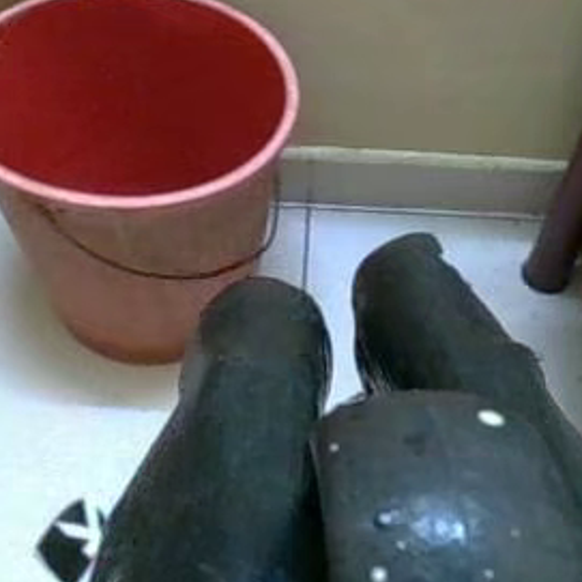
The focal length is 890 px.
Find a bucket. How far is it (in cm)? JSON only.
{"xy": [123, 114], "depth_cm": 87.8}
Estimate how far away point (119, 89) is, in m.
0.858
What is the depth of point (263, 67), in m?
0.759
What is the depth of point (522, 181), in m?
0.954
